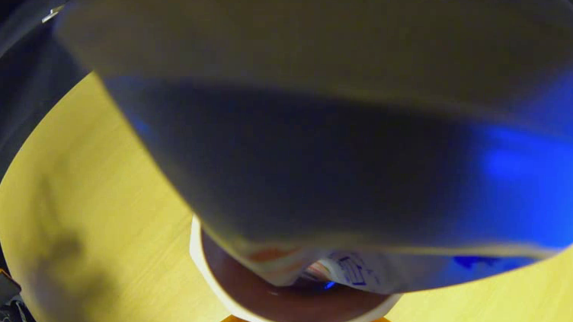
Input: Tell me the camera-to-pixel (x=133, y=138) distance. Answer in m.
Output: 0.24 metres.
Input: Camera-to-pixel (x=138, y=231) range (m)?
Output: 0.19 metres.
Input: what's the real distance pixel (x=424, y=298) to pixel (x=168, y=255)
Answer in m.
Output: 0.22 metres.
